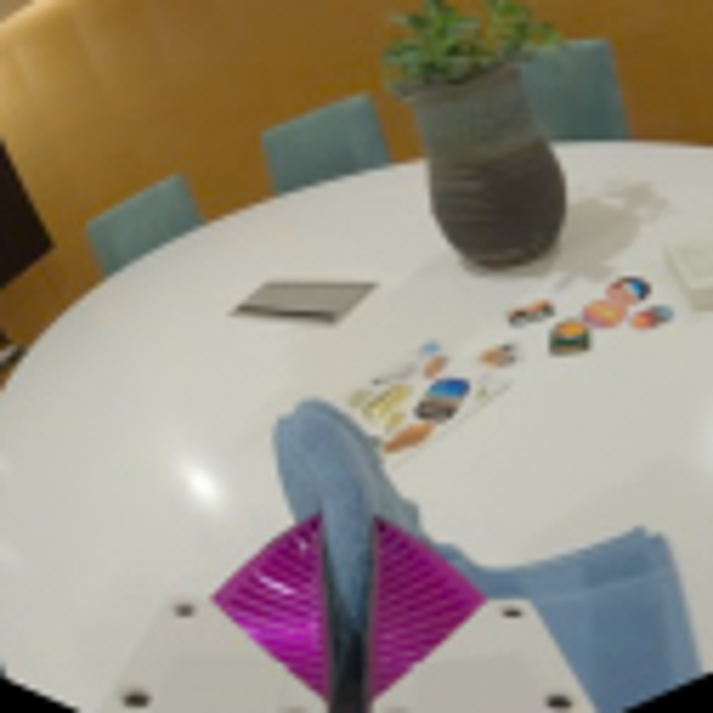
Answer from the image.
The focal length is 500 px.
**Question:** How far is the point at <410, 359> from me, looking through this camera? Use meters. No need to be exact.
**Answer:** 0.60 m.

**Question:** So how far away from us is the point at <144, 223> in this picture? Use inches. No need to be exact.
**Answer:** 75 in.

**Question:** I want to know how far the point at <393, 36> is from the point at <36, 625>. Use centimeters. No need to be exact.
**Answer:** 308 cm.

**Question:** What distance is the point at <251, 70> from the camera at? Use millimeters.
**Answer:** 2757 mm.

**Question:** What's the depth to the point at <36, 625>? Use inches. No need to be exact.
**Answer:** 17 in.

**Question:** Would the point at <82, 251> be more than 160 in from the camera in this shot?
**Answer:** No.

